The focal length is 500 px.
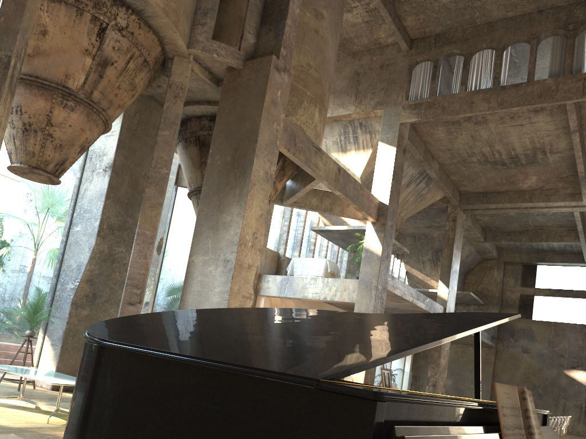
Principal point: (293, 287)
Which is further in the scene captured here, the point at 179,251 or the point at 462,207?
the point at 179,251

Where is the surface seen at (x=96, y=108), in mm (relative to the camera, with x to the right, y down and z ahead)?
(-3242, -2957, 8320)

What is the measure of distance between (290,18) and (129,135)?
13.3 ft

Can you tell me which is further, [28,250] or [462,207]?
[28,250]

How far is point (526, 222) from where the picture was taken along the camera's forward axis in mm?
23298

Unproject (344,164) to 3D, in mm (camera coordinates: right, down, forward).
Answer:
(1763, -4222, 17312)

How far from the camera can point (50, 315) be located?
10.3 metres

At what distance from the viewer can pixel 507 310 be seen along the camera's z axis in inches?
1109

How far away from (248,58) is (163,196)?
9.86 ft

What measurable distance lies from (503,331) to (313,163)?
20.6m

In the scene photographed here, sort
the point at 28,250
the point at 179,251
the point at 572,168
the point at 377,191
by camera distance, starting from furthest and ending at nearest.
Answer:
the point at 179,251
the point at 28,250
the point at 572,168
the point at 377,191

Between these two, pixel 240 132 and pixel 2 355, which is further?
pixel 2 355

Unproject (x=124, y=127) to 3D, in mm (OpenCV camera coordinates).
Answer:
(-3496, -3316, 10433)

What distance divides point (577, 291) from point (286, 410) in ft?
97.5

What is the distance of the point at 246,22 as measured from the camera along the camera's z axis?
30.0ft

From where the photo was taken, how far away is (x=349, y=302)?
15.1 m

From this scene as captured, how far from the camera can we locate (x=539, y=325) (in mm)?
27145

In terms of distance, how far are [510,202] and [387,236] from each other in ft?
26.8

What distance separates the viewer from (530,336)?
2727cm

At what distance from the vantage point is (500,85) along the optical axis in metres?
13.9

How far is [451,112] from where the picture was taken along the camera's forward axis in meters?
14.2

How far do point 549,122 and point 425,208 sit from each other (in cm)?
769

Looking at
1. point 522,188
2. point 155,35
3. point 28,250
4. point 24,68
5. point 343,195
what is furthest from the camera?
point 28,250
